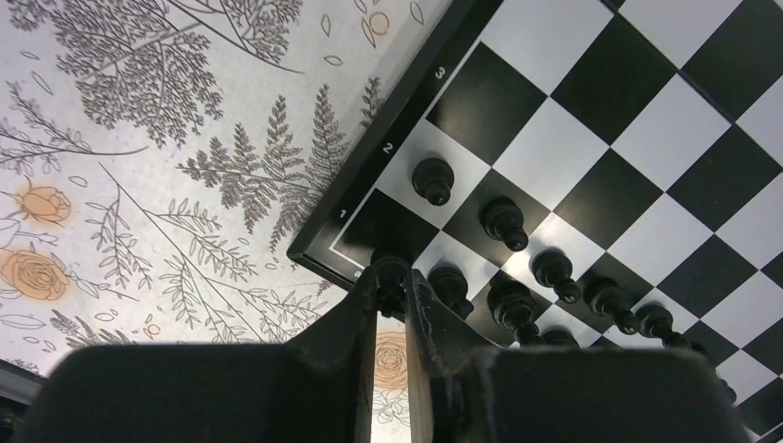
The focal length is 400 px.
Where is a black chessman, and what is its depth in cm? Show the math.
Pixel: (553, 268)
Opposite edges: (537, 255), (580, 297)
Span in pixels = √((580 - 537)² + (297 - 255)²) = 60 px
True span ≈ 2.3 cm
Distance = focal length × true span / span in pixels = 400 × 2.3 / 60 = 15.3 cm
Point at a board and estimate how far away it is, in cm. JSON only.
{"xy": [594, 108], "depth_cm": 14.2}
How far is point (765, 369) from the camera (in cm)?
19.5
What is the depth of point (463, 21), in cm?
13.1
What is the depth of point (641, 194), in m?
0.156
